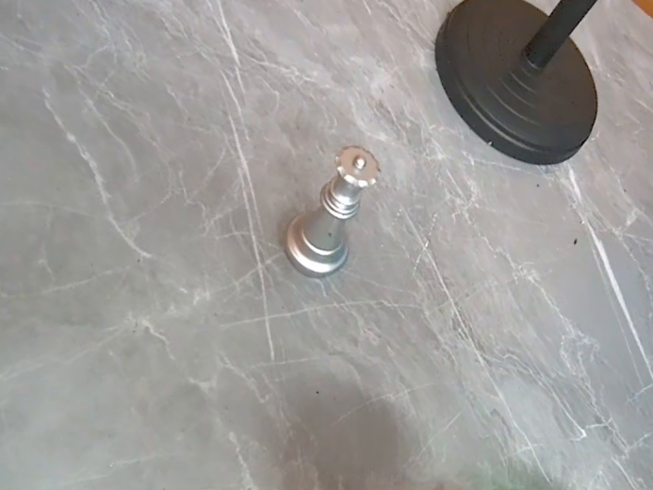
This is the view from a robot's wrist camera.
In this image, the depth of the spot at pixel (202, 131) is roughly 0.326 metres.
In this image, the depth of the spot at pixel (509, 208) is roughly 0.368 metres.
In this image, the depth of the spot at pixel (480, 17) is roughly 0.406 metres.
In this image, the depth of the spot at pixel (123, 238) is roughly 0.289 metres.
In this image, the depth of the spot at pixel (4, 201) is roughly 0.282 metres.
